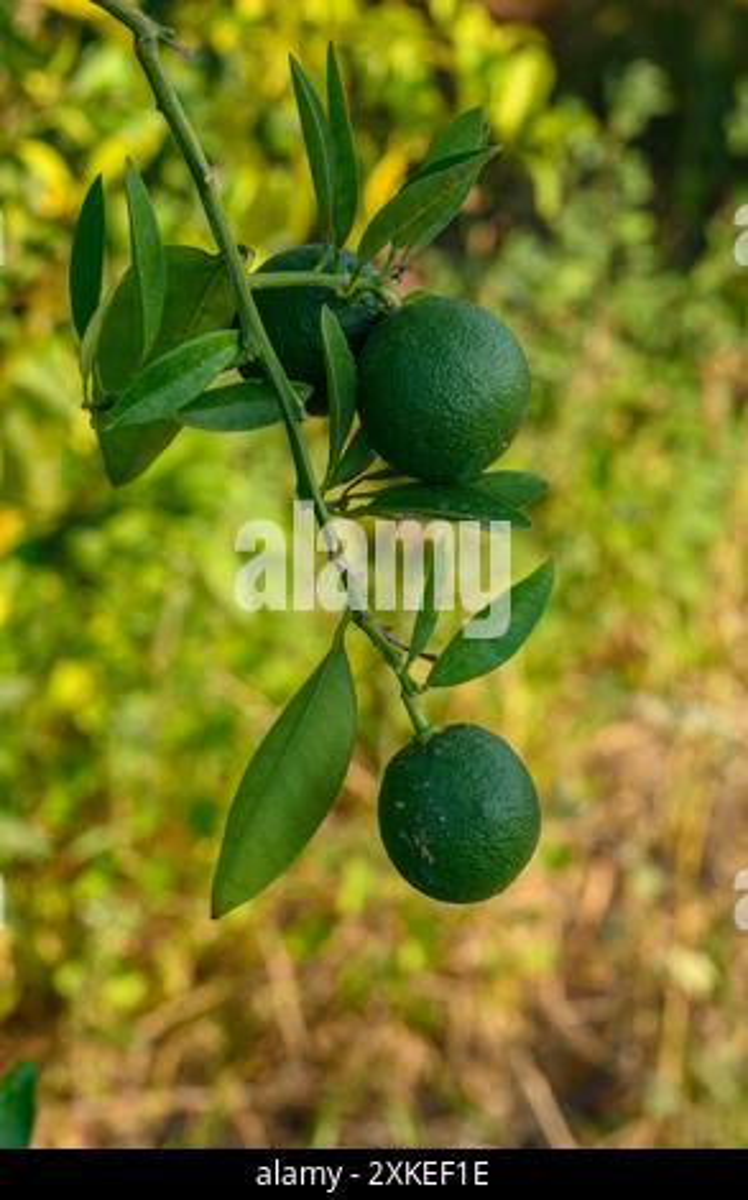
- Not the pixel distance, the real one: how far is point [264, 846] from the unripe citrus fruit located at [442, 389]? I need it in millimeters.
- Best guess: 141 millimeters.
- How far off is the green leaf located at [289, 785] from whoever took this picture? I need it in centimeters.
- 74.5 centimeters.
